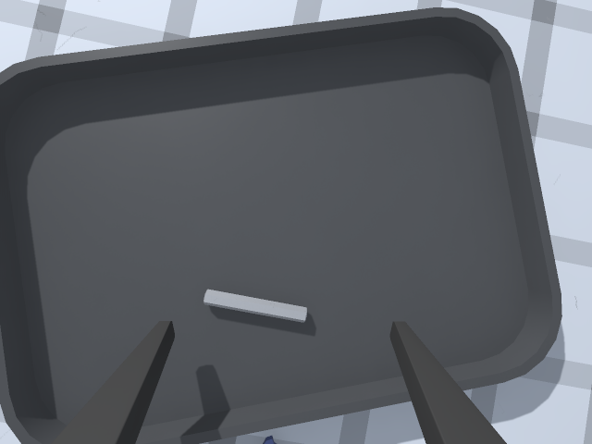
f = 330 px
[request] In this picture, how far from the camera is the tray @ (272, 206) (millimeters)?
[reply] ~142 mm
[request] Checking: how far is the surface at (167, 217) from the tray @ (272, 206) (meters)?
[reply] ~0.045 m
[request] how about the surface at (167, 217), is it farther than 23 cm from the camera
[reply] no
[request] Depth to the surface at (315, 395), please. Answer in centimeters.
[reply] ~13.7 cm
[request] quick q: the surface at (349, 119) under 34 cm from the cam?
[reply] yes
